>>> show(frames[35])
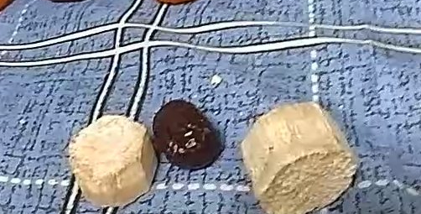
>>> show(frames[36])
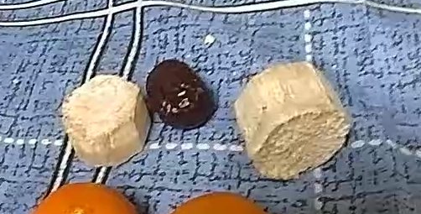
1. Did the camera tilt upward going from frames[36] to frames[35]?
yes
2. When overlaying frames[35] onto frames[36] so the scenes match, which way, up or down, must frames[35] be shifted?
up
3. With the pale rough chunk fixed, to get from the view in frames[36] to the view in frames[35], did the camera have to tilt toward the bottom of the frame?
no
